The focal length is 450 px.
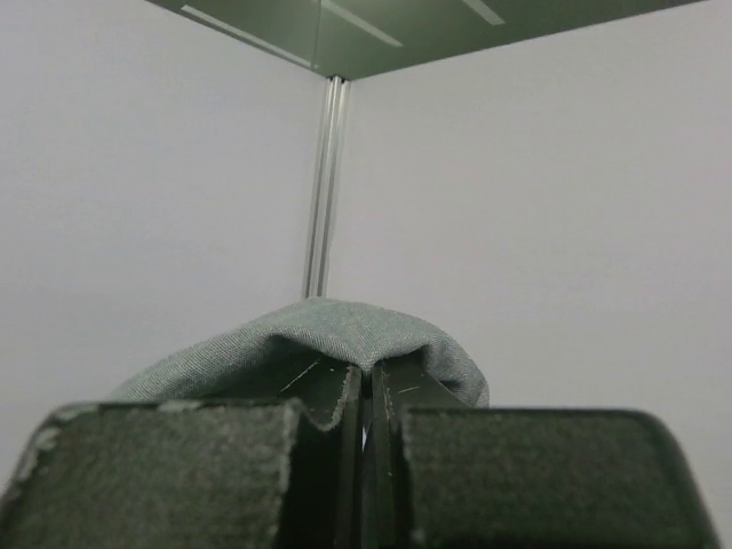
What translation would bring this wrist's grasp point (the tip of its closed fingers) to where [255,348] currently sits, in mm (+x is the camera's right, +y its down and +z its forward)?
(-26, 0, -42)

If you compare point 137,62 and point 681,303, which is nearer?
point 681,303

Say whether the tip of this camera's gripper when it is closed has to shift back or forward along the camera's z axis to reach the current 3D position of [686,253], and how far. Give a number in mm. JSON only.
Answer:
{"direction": "forward", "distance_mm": 278}

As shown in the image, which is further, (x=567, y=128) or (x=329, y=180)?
(x=329, y=180)

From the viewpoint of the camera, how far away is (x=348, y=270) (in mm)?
738

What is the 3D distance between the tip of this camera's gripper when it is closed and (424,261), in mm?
494

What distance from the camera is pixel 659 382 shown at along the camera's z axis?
1.437 feet

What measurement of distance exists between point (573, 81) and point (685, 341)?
11.83 inches

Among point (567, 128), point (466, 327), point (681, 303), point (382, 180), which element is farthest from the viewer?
point (382, 180)

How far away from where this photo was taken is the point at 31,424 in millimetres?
508

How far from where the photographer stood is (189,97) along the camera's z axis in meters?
0.591

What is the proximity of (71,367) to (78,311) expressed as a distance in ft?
0.223

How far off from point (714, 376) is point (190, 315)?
2.009 ft

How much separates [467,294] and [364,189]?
25.0 centimetres

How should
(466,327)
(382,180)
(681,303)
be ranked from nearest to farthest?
(681,303), (466,327), (382,180)

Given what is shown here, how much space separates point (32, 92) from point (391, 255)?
474 millimetres

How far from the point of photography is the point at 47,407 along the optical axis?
517 mm

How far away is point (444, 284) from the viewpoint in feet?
2.008

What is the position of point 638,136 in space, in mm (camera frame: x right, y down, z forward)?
(275, -145, 456)

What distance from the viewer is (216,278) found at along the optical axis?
0.647 metres

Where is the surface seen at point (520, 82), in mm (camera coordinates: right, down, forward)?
(182, -237, 541)

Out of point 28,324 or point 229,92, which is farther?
point 229,92

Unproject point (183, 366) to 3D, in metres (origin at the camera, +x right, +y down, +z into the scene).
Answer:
(-0.044, 0.021, 0.104)

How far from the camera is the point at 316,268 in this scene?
75.6 cm

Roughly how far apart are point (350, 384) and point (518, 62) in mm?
566

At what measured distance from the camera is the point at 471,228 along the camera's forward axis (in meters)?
0.587

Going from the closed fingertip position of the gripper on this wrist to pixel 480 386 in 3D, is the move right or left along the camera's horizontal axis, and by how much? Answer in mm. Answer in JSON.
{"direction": "right", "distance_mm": 34}
